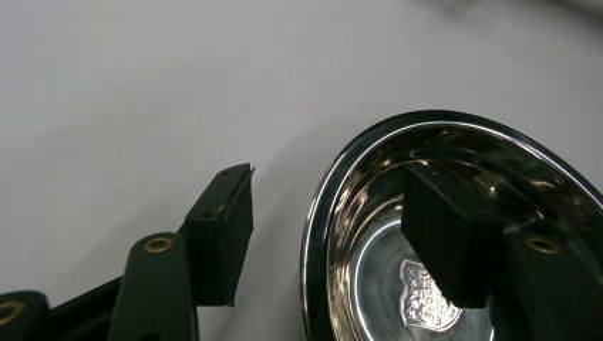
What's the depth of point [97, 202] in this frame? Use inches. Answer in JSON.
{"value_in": 5.1}
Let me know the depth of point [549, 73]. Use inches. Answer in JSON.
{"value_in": 9.4}
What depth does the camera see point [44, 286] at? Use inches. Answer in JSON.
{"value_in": 4.5}
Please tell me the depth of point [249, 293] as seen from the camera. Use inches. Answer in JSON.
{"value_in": 5.0}
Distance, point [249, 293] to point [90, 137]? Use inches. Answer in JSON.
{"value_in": 4.0}
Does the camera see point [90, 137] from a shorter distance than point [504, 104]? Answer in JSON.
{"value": true}
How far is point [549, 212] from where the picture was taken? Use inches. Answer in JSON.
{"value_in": 4.5}
